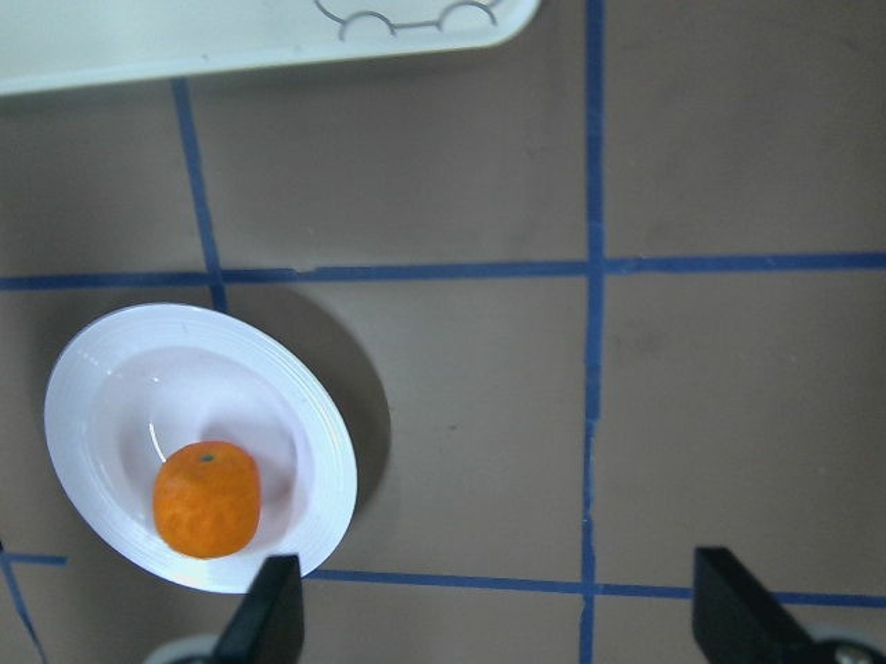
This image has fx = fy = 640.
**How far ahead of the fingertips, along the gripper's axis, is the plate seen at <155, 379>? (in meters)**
0.279 m

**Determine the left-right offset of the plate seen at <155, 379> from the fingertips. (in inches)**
left by 8.3 in

